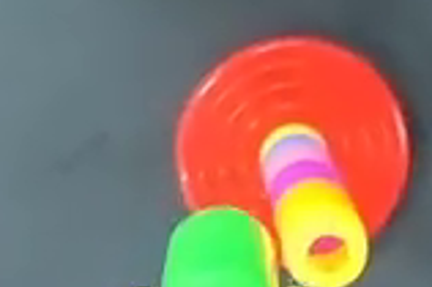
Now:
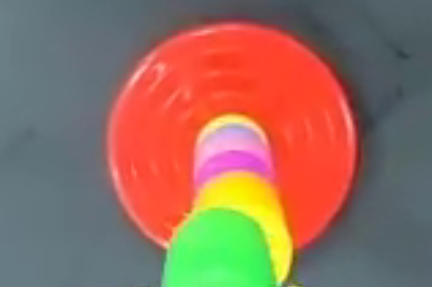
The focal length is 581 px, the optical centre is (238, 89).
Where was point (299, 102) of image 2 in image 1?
[357, 115]
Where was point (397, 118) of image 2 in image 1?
out of view
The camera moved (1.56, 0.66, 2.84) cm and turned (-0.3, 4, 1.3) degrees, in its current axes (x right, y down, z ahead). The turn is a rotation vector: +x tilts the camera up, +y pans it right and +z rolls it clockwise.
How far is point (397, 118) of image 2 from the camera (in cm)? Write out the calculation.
Match in image 1: out of view, so can't triangulate
Depth ~ 40.3 cm
